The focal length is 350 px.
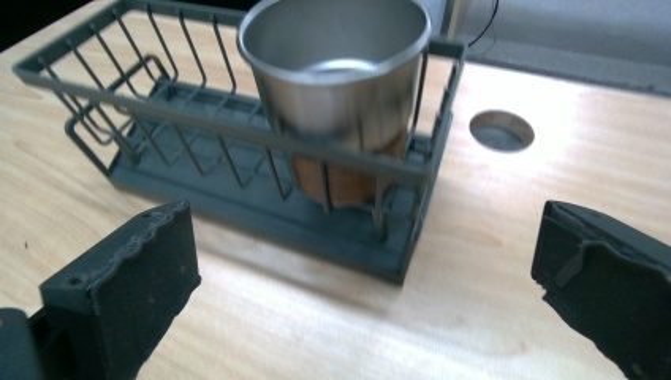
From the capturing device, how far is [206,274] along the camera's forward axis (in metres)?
0.218

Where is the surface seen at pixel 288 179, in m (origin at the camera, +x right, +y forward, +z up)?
(-0.031, 0.229, 0.007)

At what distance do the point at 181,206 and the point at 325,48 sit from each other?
0.427ft

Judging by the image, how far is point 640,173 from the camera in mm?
244

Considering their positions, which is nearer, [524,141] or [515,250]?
[515,250]

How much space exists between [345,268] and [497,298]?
0.090 metres

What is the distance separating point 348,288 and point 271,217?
6.6 centimetres

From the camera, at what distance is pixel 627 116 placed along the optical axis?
0.278m

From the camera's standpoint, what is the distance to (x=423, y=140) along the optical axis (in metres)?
0.242

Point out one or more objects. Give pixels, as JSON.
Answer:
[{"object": "cup", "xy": [336, 67]}, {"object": "rack", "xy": [198, 149]}]

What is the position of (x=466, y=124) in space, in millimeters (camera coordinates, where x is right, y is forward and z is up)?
(109, 284, 54)

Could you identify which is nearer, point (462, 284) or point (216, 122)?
point (216, 122)

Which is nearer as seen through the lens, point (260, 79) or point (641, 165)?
point (260, 79)

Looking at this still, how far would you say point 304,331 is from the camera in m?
0.194

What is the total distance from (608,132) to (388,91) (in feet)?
0.799

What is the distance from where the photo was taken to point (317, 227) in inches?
8.41

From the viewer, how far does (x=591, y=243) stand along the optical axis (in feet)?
0.223

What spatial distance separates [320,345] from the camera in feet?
0.619
